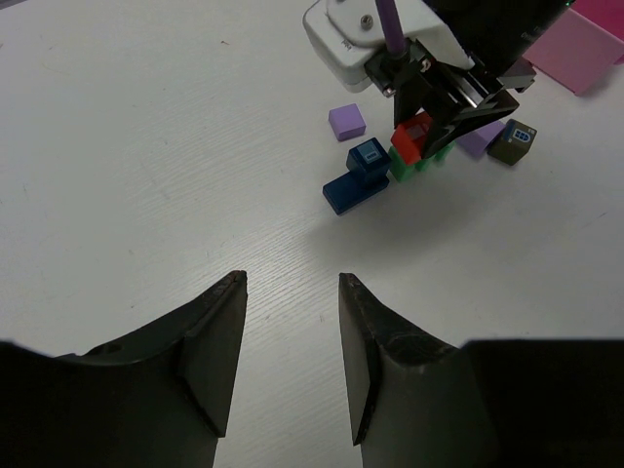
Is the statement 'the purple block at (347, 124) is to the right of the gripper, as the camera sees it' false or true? true
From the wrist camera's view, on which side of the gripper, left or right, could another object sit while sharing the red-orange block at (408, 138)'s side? right
